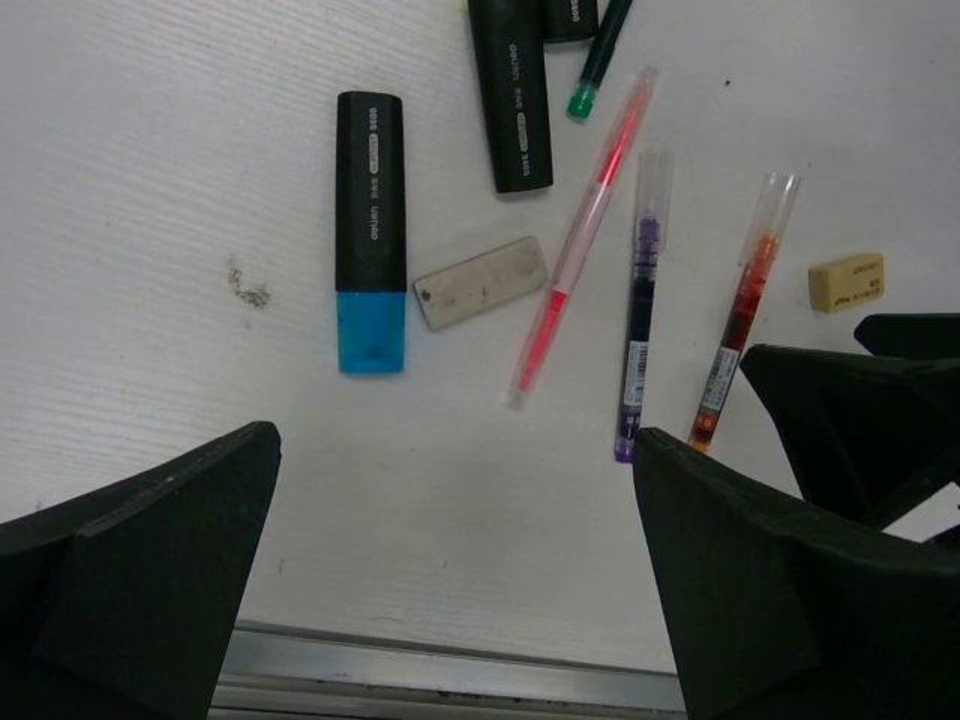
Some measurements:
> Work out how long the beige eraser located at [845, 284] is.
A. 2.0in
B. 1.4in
B
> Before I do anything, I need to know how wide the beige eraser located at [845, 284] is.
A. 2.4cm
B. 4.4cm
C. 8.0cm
A
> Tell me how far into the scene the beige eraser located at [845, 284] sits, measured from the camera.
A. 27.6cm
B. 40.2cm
A
